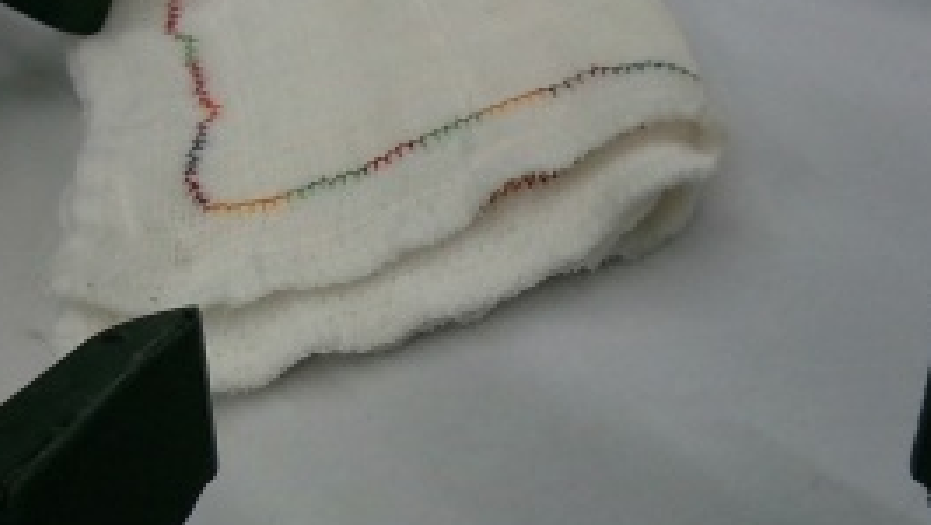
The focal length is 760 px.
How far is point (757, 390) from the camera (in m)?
0.133
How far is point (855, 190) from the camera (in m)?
0.152
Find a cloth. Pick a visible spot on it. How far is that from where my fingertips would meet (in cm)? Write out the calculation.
Where the fingertips would meet: at (552, 327), depth ≈ 11.2 cm
Cloth: at (386, 75), depth ≈ 17.2 cm
Ahead = object depth - fingertip depth = 17.2 - 11.2 = 6.0 cm
Right of the fingertips ≈ -3.3 cm
Down from the fingertips ≈ -5.4 cm
Distance = √(ahead² + right² + down²) = √(6.0² + (-3.3)² + (-5.4)²) = 8.7 cm
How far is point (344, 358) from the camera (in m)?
0.152
